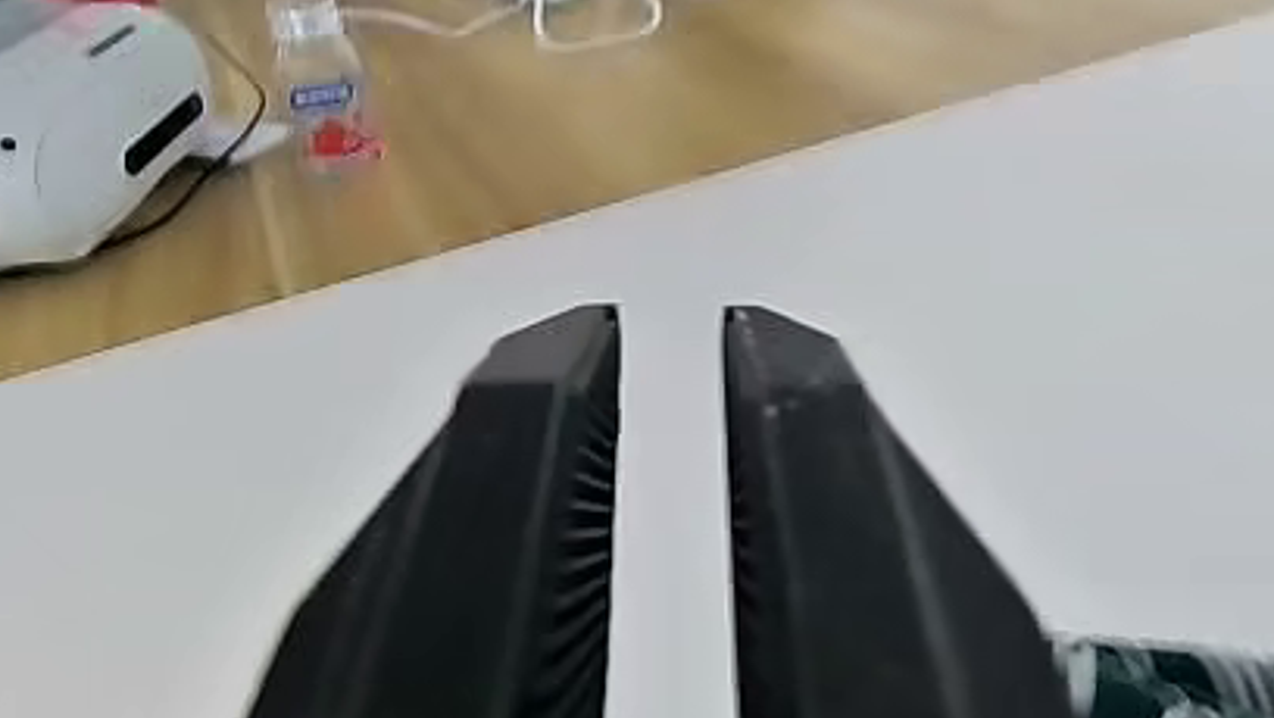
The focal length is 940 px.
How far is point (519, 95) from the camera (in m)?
0.525
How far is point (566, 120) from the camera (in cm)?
49.8
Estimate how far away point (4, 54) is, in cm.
35.5
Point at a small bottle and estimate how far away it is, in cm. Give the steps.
Position in the image: (320, 63)
Endpoints: (283, 87), (360, 70)
Size in pixels = √((360 - 283)² + (87 - 70)²) = 79 px
True size ≈ 3.4 cm
Depth = focal length · true size / size in pixels = 940 · 3.4 / 79 = 40.5 cm
